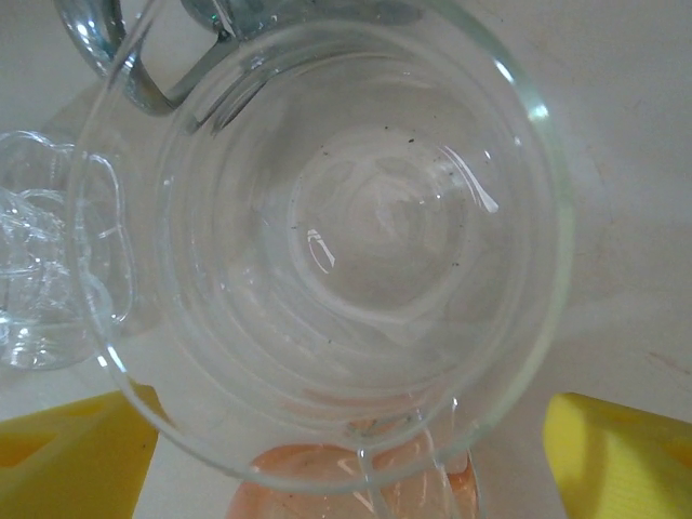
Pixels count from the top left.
point (633, 67) camera depth - 5.1 inches
measured distance point (329, 247) to point (411, 277) - 1.3 inches
camera range to point (329, 247) - 6.2 inches
distance point (513, 469) to point (633, 67) - 5.5 inches
camera-nearest of point (535, 76) and point (70, 323) - point (535, 76)
